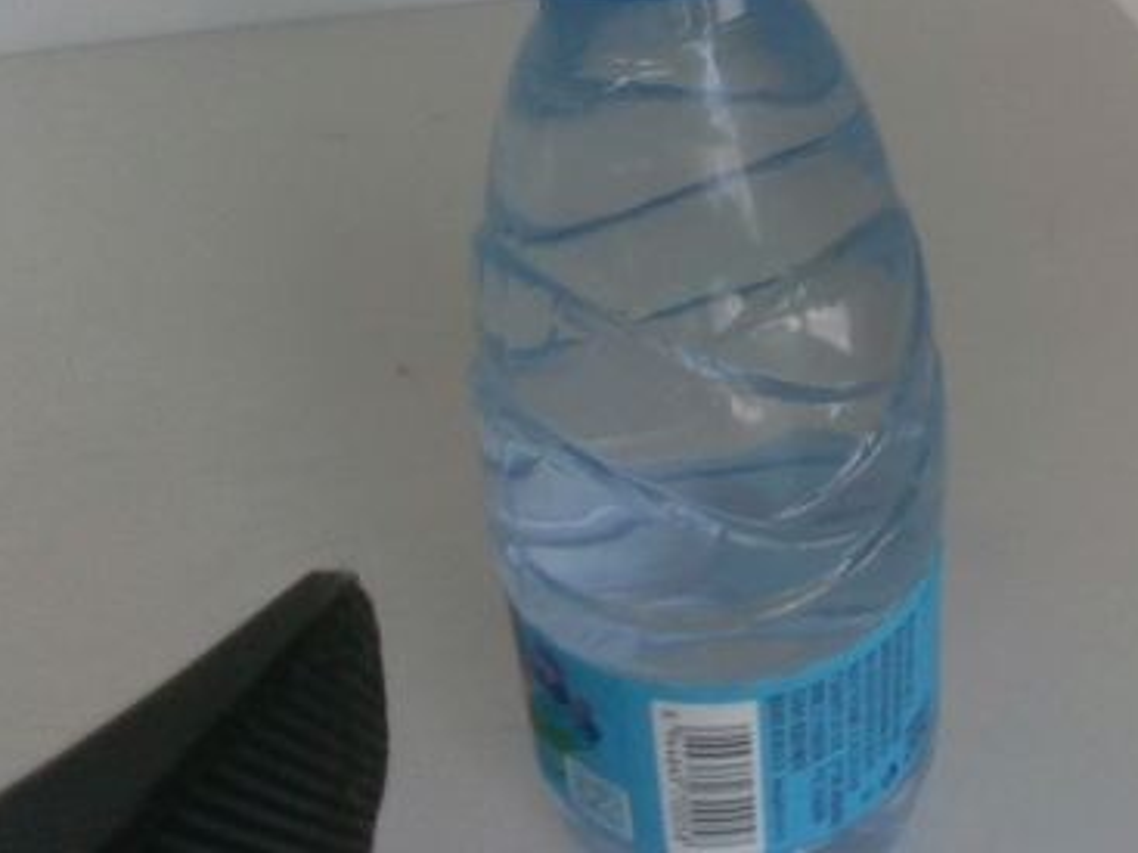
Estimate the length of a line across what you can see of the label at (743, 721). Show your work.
Physical span ≈ 6.0 cm
Edge pixels: (537, 749), (934, 696)
Span in pixels = √((934 − 537)² + (749 − 696)²) = 401 px
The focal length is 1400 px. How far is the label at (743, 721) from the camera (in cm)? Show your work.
Distance = focal length × physical span / span in pixels = 1400 × 6.0 / 401 = 20.9 cm
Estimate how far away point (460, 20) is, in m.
0.519
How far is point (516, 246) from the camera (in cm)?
16.8
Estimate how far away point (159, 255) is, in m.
0.392
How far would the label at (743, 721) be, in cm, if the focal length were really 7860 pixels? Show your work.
Distance = focal length × physical span / span in pixels = 7860 × 6.0 / 401 = 117.6 cm
